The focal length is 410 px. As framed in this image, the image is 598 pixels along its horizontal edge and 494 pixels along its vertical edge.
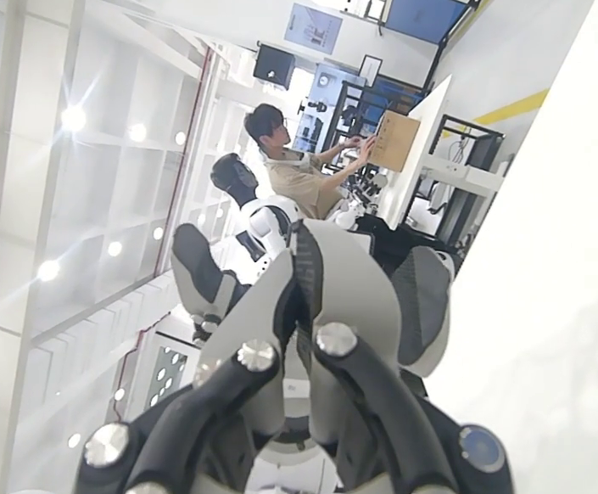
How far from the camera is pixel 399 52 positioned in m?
4.624

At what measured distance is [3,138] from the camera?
2.969m

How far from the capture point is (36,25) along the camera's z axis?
2882 mm

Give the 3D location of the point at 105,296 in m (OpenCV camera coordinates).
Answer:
(-2.334, 0.613, 4.713)

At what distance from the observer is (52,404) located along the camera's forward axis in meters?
4.096

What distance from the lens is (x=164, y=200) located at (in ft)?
17.724

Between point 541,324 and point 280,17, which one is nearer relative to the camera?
point 541,324

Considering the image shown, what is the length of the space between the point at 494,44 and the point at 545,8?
739 mm

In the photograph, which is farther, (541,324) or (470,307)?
(470,307)

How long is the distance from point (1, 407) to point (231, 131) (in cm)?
425.6

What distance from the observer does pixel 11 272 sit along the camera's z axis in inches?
126.07

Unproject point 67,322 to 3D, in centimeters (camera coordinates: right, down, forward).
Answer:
(-251.0, 83.8, 420.5)

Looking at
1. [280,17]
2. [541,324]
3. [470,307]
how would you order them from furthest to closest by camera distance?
1. [280,17]
2. [470,307]
3. [541,324]

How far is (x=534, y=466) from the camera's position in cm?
28.9

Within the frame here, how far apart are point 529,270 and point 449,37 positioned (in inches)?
203.08

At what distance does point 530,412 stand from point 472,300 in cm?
20.4

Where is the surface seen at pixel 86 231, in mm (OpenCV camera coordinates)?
(-2255, -168, 4146)

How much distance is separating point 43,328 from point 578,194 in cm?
469.7

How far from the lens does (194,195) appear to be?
5.625m

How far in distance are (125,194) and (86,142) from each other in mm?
1029

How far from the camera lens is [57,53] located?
2920mm

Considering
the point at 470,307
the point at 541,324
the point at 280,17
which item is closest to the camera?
the point at 541,324
